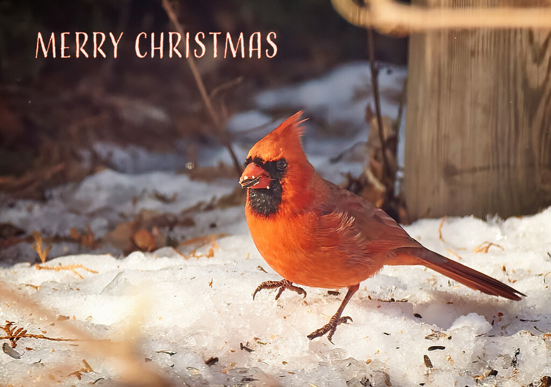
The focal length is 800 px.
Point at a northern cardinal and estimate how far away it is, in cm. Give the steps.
Pixel: (327, 228)
Opposite edges: (241, 177), (519, 298)
Span in pixels = √((519 - 241)² + (298 - 177)²) = 303 px
Physical span ≈ 20.0 cm
Distance = focal length · physical span / span in pixels = 800 · 20.0 / 303 = 52.8 cm
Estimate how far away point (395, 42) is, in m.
0.730
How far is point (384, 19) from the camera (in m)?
0.695
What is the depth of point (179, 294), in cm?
56.9
